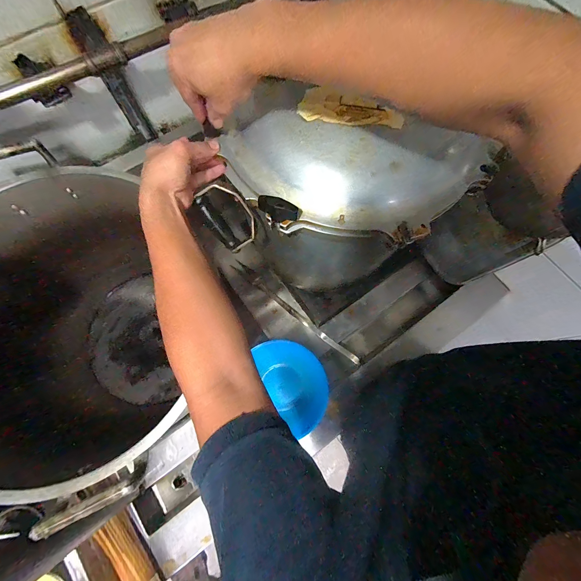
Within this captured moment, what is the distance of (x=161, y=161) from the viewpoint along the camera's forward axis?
0.329 m

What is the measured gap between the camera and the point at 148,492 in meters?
0.606

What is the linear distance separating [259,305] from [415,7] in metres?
0.619

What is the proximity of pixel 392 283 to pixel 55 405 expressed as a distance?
760 mm

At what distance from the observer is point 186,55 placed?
0.872 feet

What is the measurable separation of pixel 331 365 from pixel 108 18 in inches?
29.78

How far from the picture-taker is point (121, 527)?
1.730 ft

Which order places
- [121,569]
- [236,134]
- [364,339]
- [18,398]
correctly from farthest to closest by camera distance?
[364,339] > [121,569] > [18,398] > [236,134]

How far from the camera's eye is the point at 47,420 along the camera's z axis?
1.472 ft

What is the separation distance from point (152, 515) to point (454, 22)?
2.876 ft

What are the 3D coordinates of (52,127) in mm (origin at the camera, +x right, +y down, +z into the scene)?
(-415, -284, 478)

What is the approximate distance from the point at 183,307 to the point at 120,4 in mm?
464

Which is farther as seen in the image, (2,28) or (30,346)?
(30,346)

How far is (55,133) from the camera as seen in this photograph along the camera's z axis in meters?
0.485

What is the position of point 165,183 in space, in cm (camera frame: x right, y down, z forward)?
(-15.0, -12.9, 33.0)

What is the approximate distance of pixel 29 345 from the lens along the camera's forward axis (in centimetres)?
46.6

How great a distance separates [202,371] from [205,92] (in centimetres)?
28.4

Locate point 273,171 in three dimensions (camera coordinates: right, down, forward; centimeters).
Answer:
(-2.3, -16.1, 37.1)

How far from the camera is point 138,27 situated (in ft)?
1.392

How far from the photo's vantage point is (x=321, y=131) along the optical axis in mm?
351

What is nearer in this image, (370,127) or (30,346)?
(370,127)

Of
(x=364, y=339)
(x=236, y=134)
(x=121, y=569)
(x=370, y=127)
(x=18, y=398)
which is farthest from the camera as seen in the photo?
(x=364, y=339)

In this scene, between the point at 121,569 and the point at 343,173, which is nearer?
the point at 343,173
